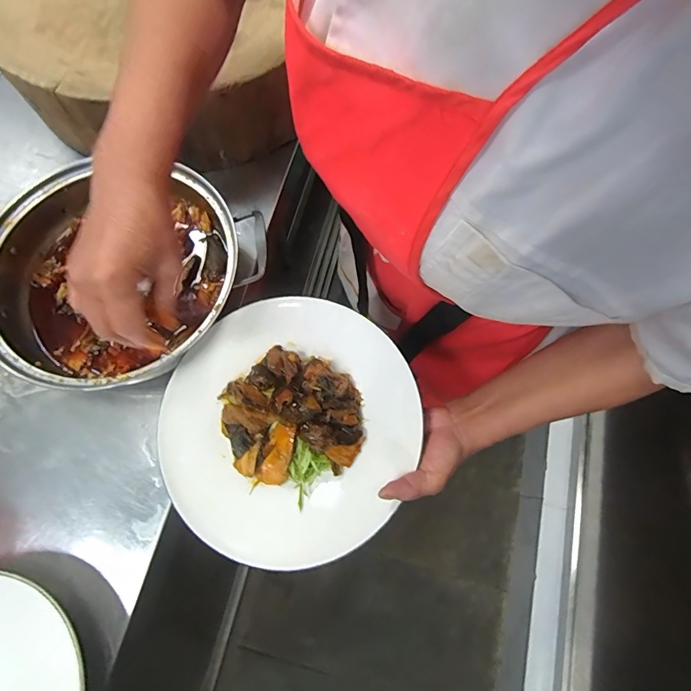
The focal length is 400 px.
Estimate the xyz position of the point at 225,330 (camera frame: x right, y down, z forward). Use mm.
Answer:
(-129, -16, 429)

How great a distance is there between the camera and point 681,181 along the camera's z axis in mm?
157

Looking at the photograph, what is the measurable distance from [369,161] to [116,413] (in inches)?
15.27

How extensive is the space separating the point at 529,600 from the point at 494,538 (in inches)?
7.60

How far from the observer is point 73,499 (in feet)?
1.368

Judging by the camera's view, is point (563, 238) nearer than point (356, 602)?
Yes

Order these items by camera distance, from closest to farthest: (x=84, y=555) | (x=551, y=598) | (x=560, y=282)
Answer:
(x=560, y=282) → (x=84, y=555) → (x=551, y=598)

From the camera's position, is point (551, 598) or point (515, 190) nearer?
point (515, 190)

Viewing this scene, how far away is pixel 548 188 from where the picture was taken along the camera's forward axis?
0.186 m

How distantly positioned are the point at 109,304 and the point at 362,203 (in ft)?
0.625

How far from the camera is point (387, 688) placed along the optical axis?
97.7 centimetres

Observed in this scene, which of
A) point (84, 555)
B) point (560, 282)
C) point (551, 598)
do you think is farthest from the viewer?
point (551, 598)

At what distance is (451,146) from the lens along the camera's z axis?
197mm

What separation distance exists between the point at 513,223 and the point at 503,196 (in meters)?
0.015

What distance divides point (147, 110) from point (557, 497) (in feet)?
3.659

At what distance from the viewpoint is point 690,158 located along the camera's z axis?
152 millimetres

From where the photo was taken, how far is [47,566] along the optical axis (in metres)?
0.396

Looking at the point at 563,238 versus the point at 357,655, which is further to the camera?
the point at 357,655

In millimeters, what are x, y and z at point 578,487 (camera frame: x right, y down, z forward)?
(569, 346, 983)

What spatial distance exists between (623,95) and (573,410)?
0.912ft

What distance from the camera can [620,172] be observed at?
0.168 m

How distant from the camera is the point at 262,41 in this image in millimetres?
495

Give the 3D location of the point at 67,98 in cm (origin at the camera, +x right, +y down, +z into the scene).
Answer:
(-30.8, -27.4, 44.6)
